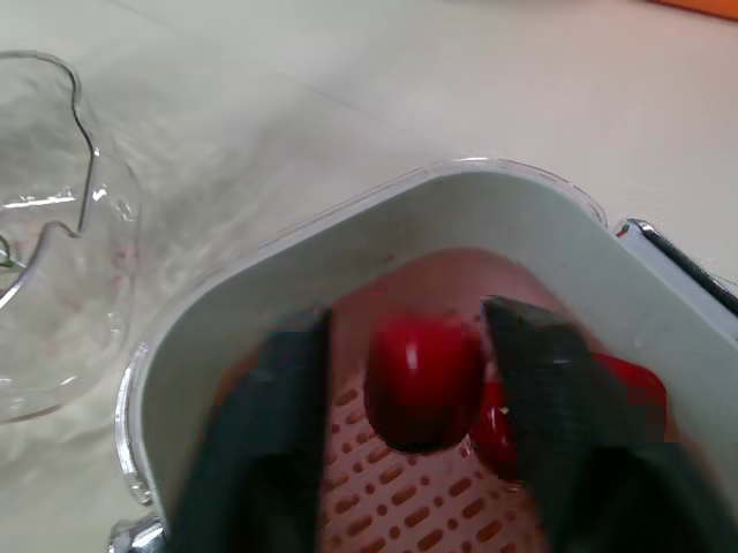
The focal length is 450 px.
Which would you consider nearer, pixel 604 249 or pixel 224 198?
pixel 604 249

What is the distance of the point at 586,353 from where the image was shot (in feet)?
0.234

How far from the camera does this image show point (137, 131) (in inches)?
11.68

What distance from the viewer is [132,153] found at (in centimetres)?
28.0

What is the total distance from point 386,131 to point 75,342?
210mm

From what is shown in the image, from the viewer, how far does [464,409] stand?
9.0 centimetres

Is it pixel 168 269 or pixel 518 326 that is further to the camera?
pixel 168 269

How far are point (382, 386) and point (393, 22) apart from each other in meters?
0.342

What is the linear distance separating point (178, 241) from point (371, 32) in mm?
221

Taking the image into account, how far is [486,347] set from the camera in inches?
3.70

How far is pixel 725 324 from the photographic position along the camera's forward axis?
122mm

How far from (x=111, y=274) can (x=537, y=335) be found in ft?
0.771

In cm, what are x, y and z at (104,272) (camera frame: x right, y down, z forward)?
(-14.1, -0.2, 24.3)

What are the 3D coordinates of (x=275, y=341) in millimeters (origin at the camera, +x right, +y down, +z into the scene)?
(-15, 11, 75)

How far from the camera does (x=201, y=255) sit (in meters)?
0.240

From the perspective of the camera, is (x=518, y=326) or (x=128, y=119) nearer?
(x=518, y=326)

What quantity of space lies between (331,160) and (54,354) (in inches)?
7.07

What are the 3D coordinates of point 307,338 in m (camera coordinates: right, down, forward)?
(-0.010, 0.010, 0.076)

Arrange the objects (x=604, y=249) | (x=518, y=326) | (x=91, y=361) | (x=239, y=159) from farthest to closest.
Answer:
(x=239, y=159), (x=91, y=361), (x=604, y=249), (x=518, y=326)

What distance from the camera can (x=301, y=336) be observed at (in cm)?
7.6

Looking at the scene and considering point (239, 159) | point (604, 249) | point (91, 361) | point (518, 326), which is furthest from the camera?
point (239, 159)

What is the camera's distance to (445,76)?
0.313m

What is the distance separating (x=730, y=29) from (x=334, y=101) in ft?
0.958
